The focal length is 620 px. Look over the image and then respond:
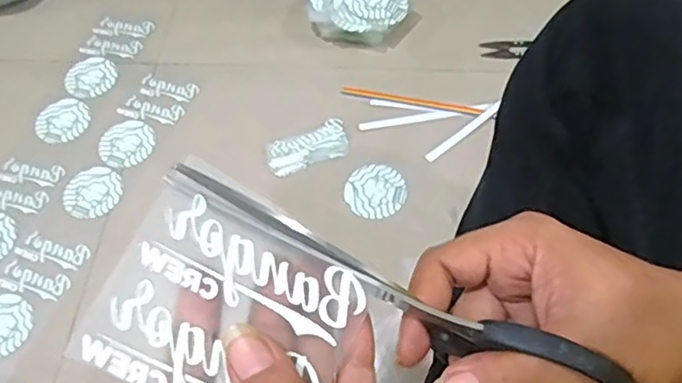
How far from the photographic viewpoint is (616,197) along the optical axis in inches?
15.53

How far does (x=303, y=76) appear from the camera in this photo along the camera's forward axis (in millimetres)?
785

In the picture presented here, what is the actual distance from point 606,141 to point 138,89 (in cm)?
59.2

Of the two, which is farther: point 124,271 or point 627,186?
point 627,186

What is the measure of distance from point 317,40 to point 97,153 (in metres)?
0.307

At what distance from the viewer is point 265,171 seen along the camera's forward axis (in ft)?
2.337

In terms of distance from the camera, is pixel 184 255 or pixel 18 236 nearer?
pixel 184 255

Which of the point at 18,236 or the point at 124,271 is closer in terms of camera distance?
the point at 124,271

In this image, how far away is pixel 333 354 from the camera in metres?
0.244

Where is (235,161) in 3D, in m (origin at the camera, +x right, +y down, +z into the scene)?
(-0.121, -0.034, 0.716)

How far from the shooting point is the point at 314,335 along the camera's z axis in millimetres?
242

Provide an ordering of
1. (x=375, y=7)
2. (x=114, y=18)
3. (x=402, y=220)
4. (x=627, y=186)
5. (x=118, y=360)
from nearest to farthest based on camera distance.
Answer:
1. (x=118, y=360)
2. (x=627, y=186)
3. (x=402, y=220)
4. (x=375, y=7)
5. (x=114, y=18)

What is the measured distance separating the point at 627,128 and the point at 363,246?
33.6 centimetres

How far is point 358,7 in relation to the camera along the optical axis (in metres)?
0.772

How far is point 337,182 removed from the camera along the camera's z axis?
0.704 m

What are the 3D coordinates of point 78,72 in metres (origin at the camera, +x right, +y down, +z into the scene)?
(-0.341, -0.155, 0.813)

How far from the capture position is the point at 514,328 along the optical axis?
0.246 m

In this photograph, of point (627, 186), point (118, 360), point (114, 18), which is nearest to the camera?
point (118, 360)

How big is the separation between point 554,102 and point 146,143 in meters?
0.504

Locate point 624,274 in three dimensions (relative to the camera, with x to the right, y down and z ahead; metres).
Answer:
(0.120, 0.035, 0.265)

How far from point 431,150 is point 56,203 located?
43.4 centimetres

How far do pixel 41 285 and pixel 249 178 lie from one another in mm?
249

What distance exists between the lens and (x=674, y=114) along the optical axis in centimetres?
38.6
